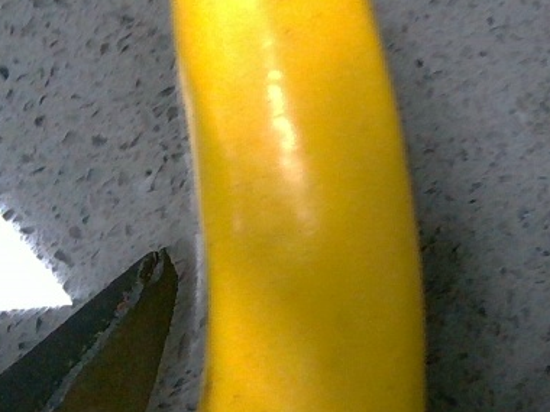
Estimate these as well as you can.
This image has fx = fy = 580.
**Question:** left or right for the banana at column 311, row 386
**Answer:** Left.

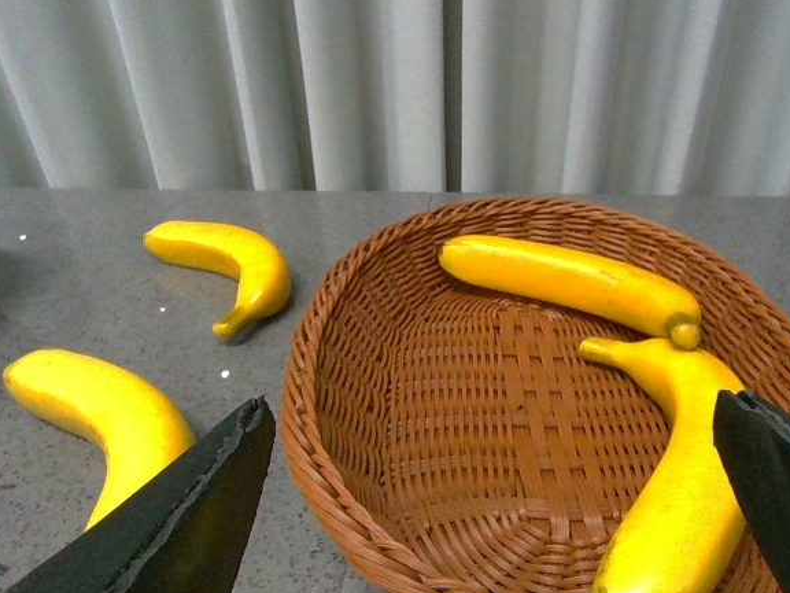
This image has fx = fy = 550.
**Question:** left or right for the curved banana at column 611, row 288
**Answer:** Right.

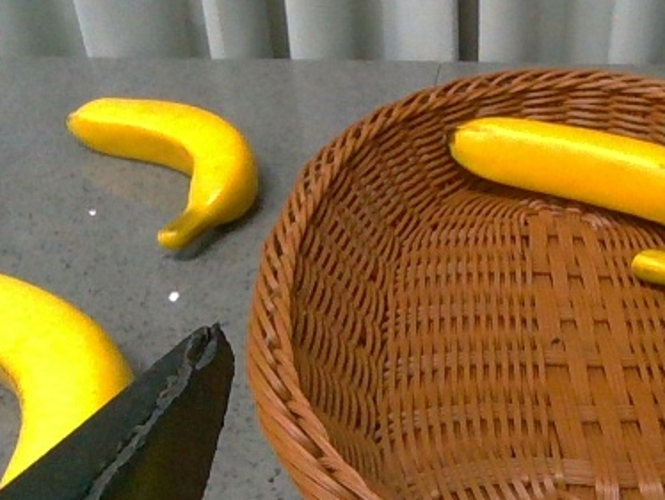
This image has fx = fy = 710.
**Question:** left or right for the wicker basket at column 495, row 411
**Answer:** Right.

